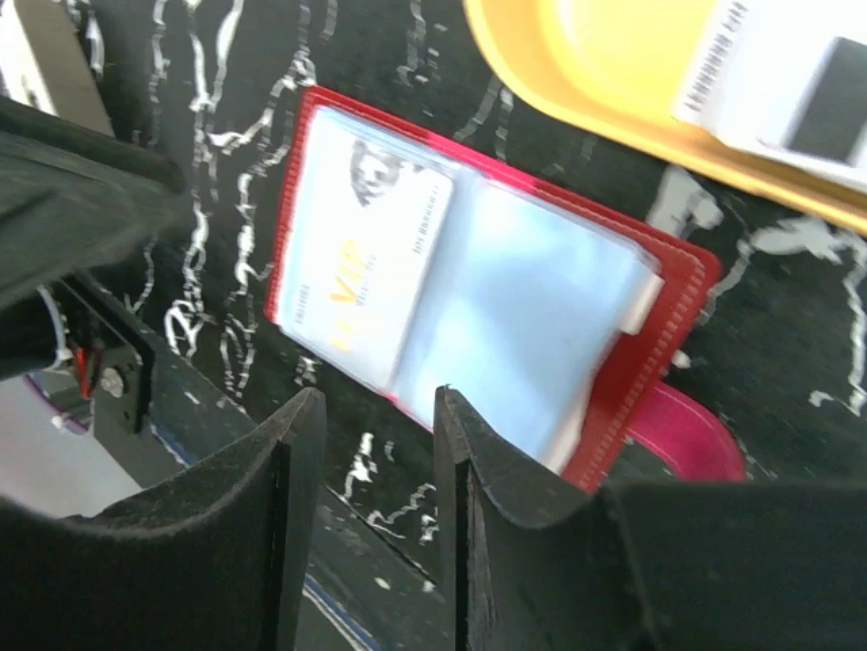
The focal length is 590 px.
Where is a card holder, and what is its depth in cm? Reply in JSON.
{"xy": [462, 278], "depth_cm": 19.7}
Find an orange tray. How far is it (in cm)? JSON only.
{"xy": [594, 67], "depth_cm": 16.1}
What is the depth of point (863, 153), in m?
0.118
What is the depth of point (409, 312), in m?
0.212
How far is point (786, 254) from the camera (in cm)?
15.1
